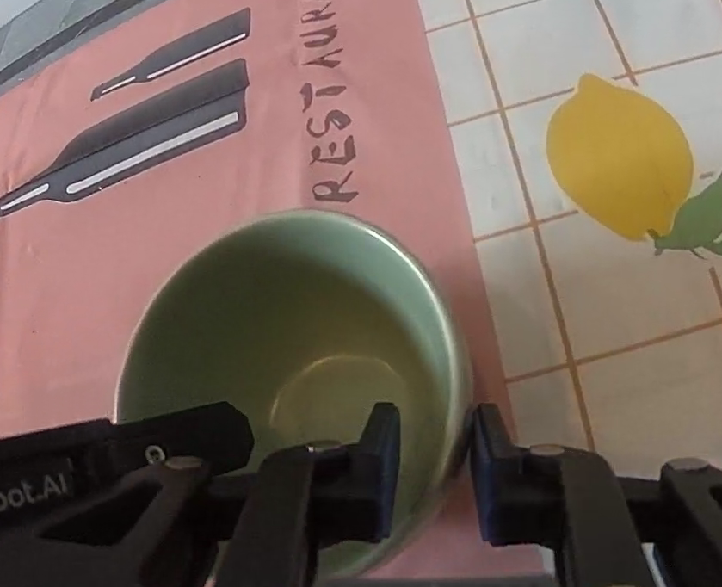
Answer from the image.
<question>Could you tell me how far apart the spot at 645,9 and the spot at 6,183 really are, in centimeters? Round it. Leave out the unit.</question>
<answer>33</answer>
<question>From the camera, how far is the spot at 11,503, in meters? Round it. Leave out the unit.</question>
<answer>0.10</answer>
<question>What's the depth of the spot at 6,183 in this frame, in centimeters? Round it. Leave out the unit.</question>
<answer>32</answer>
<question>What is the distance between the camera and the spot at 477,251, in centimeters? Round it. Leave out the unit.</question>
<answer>20</answer>
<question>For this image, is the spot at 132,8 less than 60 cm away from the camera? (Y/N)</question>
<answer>N</answer>
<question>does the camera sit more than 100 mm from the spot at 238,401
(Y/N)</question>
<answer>Y</answer>
